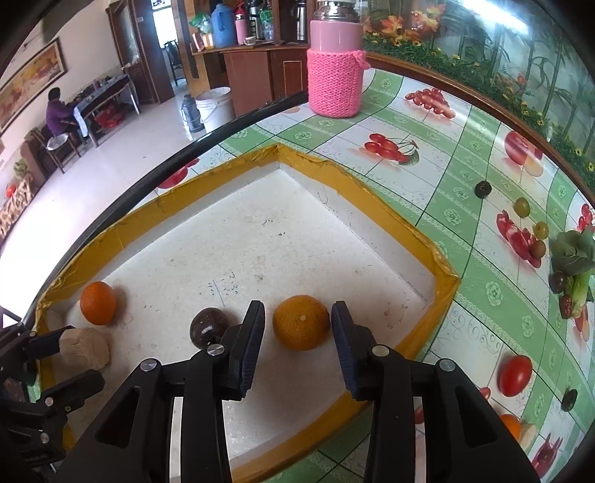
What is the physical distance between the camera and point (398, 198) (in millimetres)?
194

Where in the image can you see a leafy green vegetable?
[574,256]

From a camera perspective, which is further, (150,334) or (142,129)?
(142,129)

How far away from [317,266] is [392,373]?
0.101 metres

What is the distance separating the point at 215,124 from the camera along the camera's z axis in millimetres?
1508

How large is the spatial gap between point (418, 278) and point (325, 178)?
9.8 centimetres

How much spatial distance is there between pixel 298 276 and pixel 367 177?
125mm

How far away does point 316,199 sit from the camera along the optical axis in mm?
190

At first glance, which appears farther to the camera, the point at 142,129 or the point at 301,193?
the point at 142,129

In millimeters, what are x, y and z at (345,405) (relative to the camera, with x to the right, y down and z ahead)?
(22, 69, 81)

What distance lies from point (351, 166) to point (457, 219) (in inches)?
4.77

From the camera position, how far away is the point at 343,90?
239mm

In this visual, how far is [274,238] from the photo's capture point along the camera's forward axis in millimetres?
172

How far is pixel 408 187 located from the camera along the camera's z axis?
0.202 meters

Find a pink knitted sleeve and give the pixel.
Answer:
(334, 74)

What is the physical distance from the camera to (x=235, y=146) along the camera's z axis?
24.7 centimetres

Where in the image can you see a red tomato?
[514, 375]

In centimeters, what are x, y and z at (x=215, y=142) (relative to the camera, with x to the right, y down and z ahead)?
(-9.9, -13.1, 25.1)

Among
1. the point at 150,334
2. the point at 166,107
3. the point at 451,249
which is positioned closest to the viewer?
the point at 150,334

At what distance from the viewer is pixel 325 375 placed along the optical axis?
11.9cm
